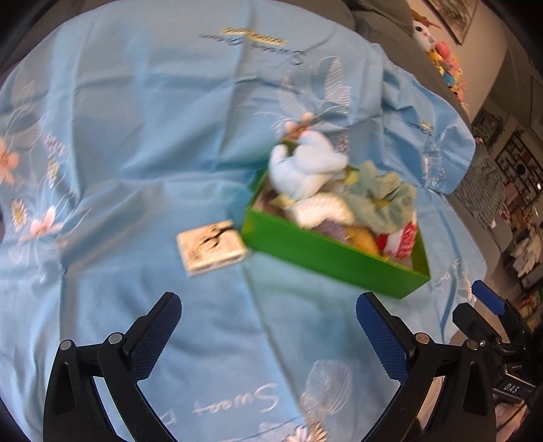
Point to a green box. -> [325, 258]
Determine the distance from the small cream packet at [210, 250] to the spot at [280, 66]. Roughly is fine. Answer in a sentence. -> In the real scene, the small cream packet at [210, 250] and the spot at [280, 66] are separated by 30 cm, point to point.
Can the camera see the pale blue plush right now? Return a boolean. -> True
